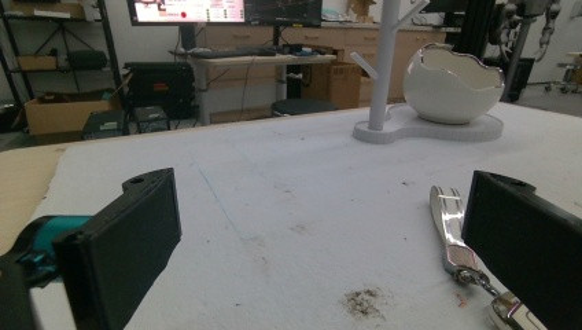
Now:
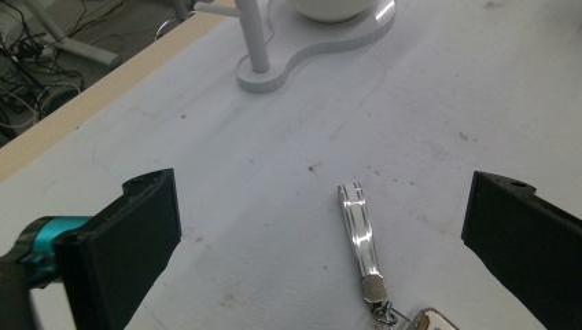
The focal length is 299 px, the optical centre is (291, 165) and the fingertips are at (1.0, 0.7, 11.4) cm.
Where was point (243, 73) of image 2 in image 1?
[360, 126]
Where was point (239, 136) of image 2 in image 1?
[344, 156]
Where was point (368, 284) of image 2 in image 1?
[453, 251]
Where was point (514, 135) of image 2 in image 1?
out of view
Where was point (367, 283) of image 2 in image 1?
[452, 251]
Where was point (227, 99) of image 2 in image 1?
[340, 139]
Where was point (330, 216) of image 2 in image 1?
[418, 211]
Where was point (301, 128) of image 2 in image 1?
[400, 164]
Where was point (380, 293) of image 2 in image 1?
[469, 261]
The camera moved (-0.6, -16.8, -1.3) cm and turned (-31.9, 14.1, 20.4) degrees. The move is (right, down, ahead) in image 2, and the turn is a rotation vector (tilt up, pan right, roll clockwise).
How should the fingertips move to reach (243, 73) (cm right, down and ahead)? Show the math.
Match in image 1: (360, 126)
Lens distortion: small
Corrected for the turn = (360, 126) rotated by (31.9, -14.1, -20.4) degrees = (235, -89)
Disparity in y = -89 - 73 = -162 px
Pixels from centre = -89 - 165 = -254 px
Depth = (focal length · move down - pixels from centre · move ahead) / disparity = (299 · (-16.8) - (-254) · (-1.3)) / (-162) = (-5023.2 - 330.2) / (-162) = -5353.4 / (-162) = 33.0 cm
Right of the camera = (x - centre x) · depth / focal length = (243 - 291) · 33.0 / 299 = -5.3 cm
Down from the camera = (y - centre y) · depth / focal length = (73 - 165) · 33.0 / 299 = -10.2 cm
Offset = (right, down, depth) - fingertips = (-5.3, -10.2, 33.0) - (1.0, 0.7, 11.4) = (-6.3, -10.9, 21.6) cm
Would closing now pinch that exact spot? no
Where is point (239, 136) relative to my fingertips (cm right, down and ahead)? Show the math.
Match in image 1: (344, 156)
Lens distortion: small
Corrected for the turn = (344, 156) rotated by (31.9, -14.1, -20.4) degrees = (230, -38)
Disparity in y = -38 - 136 = -174 px
Pixels from centre = -38 - 165 = -203 px
Depth = (focal length · move down - pixels from centre · move ahead) / disparity = (299 · (-16.8) - (-203) · (-1.3)) / (-174) = (-5023.2 - 263.9) / (-174) = -5287.1 / (-174) = 30.4 cm
Right of the camera = (x - centre x) · depth / focal length = (239 - 291) · 30.4 / 299 = -5.3 cm
Down from the camera = (y - centre y) · depth / focal length = (136 - 165) · 30.4 / 299 = -2.9 cm
Offset = (right, down, depth) - fingertips = (-5.3, -2.9, 30.4) - (1.0, 0.7, 11.4) = (-6.3, -3.6, 19.0) cm
Would closing now pinch that exact spot? no
